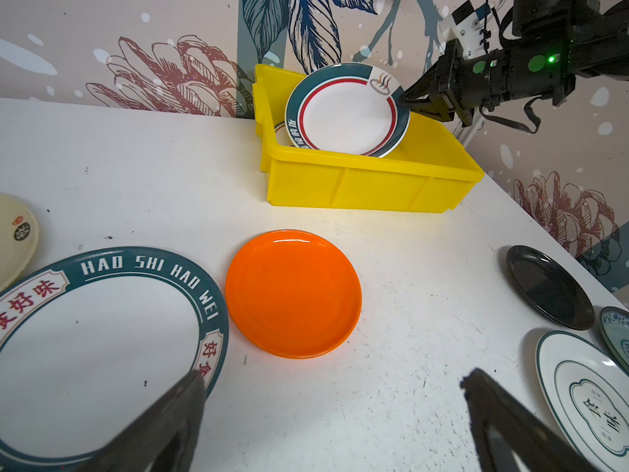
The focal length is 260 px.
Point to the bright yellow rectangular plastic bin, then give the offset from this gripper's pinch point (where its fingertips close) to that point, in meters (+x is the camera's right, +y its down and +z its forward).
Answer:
(361,185), offset (0.065, -0.119, 0.298)

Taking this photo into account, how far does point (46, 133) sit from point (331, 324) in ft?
1.427

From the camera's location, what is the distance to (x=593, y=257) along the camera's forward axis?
1.771 ft

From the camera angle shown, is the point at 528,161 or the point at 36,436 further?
the point at 528,161

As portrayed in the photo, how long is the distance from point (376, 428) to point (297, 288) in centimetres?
15.0

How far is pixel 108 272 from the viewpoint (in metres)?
0.267

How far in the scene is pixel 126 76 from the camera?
435mm

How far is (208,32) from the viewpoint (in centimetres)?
43.1

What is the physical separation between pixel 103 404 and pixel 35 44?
45.2cm

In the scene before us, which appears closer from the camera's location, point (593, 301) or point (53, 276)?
point (53, 276)

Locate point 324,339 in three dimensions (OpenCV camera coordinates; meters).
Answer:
(0.012, 0.100, 0.275)

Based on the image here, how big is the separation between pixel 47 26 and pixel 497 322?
2.348 ft

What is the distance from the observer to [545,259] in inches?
18.07

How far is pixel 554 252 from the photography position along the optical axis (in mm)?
515

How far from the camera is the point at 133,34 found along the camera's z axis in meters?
0.404

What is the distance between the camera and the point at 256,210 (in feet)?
1.247

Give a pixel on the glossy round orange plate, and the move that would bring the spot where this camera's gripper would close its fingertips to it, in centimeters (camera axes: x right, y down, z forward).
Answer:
(293, 292), offset (-3.0, 1.1, 21.0)

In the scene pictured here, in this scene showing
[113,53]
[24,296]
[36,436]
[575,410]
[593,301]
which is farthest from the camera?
[593,301]

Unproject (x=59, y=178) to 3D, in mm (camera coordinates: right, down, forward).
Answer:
(-298, -63, 331)
